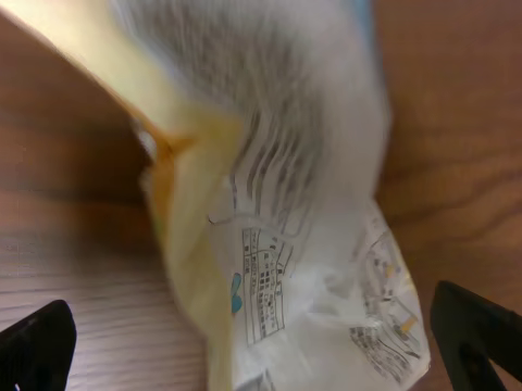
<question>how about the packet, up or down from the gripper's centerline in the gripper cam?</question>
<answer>up</answer>
